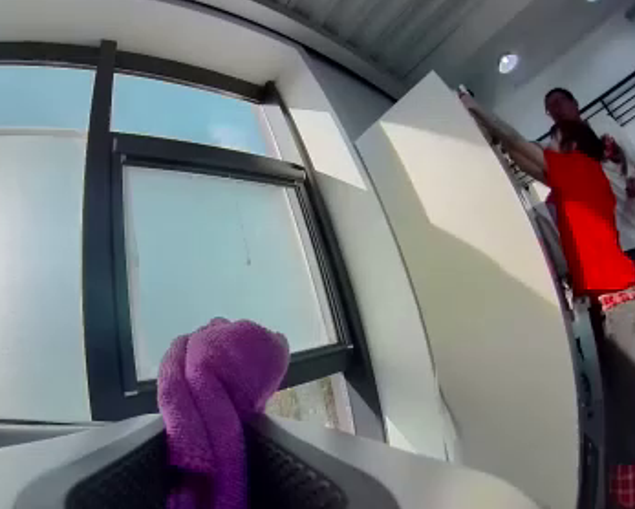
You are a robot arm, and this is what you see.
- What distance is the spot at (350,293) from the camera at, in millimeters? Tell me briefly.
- The camera is separated from the spot at (350,293) by 1149 millimetres.
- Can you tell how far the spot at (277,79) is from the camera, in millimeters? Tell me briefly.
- The z-distance from the camera to the spot at (277,79) is 1559 millimetres.
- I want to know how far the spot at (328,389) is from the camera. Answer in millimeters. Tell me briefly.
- Along the camera's viewing axis, the spot at (328,389) is 1150 millimetres out.
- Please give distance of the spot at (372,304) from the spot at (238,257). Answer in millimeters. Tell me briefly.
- The spot at (238,257) lies at a distance from the spot at (372,304) of about 540 millimetres.
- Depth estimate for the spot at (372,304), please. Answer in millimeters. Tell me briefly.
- The z-distance from the camera to the spot at (372,304) is 1089 millimetres.
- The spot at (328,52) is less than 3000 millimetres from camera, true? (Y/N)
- Y
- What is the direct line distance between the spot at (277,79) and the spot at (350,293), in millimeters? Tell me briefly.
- The spot at (277,79) and the spot at (350,293) sit about 1336 millimetres from each other.
